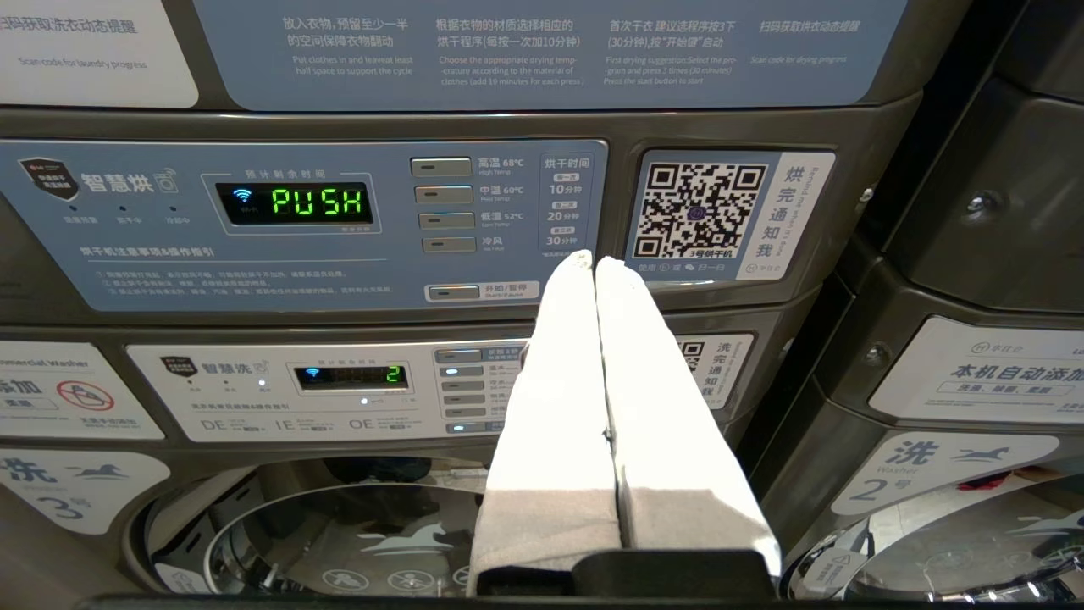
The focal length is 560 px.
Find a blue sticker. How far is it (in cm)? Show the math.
Pixel: (356, 56)
Edges: (214, 55), (882, 55)
Apparent size = 882 - 214 = 668 px
True size ~ 28.3 cm
Distance from the camera = focal length * true size / apparent size = 560 * 28.3 / 668 = 23.7 cm
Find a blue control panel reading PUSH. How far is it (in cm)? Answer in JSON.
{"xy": [370, 225], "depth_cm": 27.7}
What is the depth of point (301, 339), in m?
0.332
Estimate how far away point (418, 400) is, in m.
0.380
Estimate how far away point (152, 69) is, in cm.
22.1
